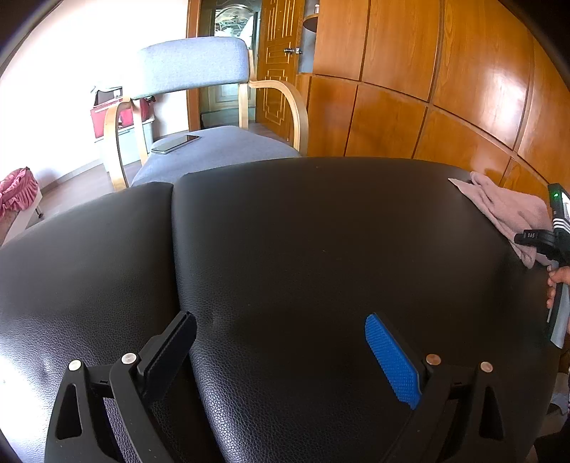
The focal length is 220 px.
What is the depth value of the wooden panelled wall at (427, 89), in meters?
0.514 meters
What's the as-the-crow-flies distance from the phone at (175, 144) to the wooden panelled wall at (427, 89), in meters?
0.935 meters
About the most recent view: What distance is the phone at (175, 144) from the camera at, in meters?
0.596 meters
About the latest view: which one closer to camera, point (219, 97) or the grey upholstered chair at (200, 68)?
the grey upholstered chair at (200, 68)
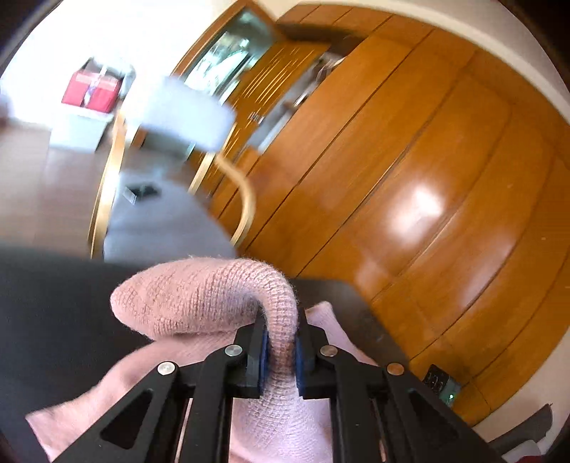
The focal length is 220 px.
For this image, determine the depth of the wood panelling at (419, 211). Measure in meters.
0.901 meters
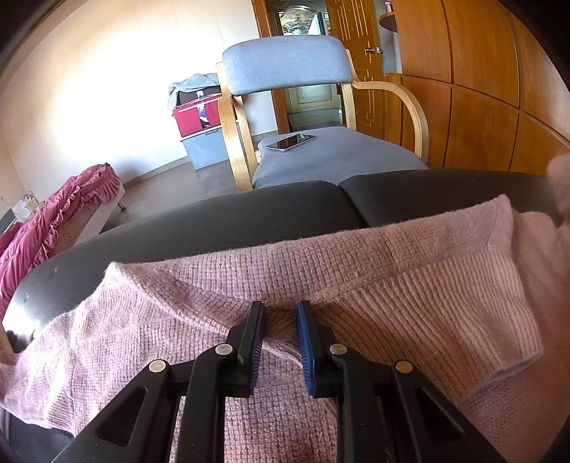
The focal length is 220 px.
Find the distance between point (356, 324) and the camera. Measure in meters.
0.105 meters
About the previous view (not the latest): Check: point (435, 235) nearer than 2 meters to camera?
yes
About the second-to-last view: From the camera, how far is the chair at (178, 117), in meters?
0.687 meters
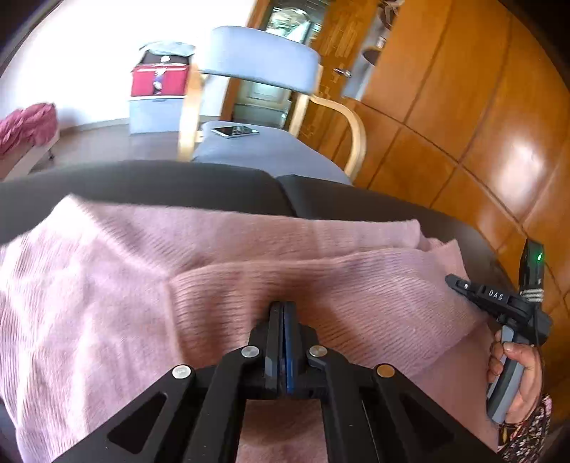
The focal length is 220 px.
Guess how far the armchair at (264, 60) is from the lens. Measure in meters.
0.585 meters
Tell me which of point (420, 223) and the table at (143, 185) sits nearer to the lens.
the table at (143, 185)
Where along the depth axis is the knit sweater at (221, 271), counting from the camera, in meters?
0.116 meters
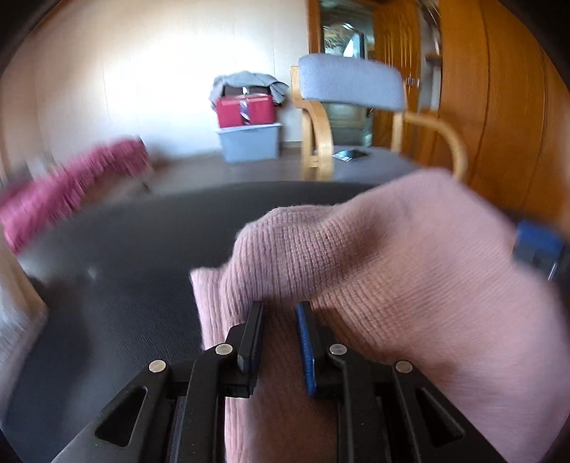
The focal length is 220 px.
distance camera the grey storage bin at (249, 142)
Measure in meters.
1.846 meters
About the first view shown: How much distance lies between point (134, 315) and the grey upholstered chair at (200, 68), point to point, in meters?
0.846 meters
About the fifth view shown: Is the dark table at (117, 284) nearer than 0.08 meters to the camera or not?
no
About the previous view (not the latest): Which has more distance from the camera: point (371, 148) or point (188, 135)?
point (371, 148)
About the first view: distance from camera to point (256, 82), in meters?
0.624 meters
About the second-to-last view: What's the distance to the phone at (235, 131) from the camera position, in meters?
0.620 meters
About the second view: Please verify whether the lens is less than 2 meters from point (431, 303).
yes
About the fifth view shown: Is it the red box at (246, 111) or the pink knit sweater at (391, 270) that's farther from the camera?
the red box
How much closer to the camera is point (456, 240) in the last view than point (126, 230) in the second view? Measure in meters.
0.347 meters
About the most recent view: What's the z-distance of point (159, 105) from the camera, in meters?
1.722 meters
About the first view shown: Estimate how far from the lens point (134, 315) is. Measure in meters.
0.128 meters
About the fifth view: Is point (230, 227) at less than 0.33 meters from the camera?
yes
